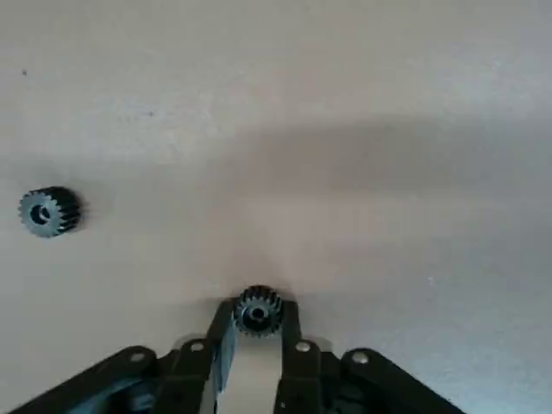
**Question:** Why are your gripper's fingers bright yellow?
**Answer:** They aren't yellow; they're black.

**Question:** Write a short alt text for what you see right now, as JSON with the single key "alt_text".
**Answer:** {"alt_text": "Black gripper fingers with a dark gear between their tips, and another gear lying on a pale surface to the left"}

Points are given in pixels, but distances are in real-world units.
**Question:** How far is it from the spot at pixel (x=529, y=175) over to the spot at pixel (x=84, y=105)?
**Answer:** Approximately 7.7in.

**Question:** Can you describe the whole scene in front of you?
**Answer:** I'm looking at a smooth, pale beige surface with soft shadows across it. My black gripper fingers reach in from the bottom, with a dark toothed gear between their tips. A second, similar gear lies on its own over to the left.

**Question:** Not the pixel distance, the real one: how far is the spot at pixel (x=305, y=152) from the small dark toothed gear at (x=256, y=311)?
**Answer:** Approximately 2.9in.

